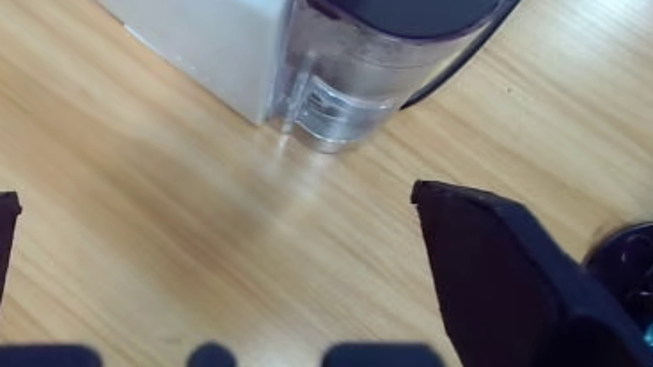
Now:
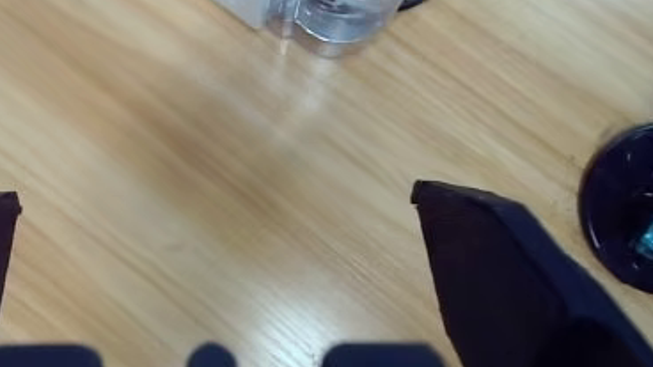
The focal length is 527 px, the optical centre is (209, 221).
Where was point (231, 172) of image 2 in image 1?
[231, 265]
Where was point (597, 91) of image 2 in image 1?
[587, 190]
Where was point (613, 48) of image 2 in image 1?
[601, 149]
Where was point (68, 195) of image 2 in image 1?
[66, 285]
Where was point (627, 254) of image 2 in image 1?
hidden
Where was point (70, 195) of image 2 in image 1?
[68, 286]
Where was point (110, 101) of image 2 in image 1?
[112, 192]
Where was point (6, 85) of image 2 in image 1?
[8, 174]
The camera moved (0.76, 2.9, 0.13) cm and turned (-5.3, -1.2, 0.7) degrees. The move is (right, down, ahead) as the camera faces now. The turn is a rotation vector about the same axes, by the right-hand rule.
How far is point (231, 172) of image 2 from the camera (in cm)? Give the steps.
Same point in image 1: (231, 265)
Lens distortion: small
With the camera's turn undone = (231, 265) rotated by (5.3, 1.2, -0.7) degrees = (242, 216)
Disparity in y = 216 − 172 = 44 px
Pixels from centre = 216 − 221 = -5 px
Depth = (focal length × move down − pixels from centre × move ahead) ÷ disparity = (527 × 2.9 − (-5) × 0.13) ÷ 44 = (1528.3 − (-0.65)) ÷ 44 = 1528.95 ÷ 44 = 34.7 cm
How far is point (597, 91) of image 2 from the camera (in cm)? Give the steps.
Same point in image 1: (587, 190)
Lens distortion: small
With the camera's turn undone = (587, 190) rotated by (5.3, 1.2, -0.7) degrees = (607, 135)
Disparity in y = 135 − 91 = 44 px
Pixels from centre = 135 − 221 = -86 px
Depth = (focal length × move down − pixels from centre × move ahead) ÷ disparity = (527 × 2.9 − (-86) × 0.13) ÷ 44 = (1528.3 − (-11.18)) ÷ 44 = 1539.48 ÷ 44 = 35.0 cm
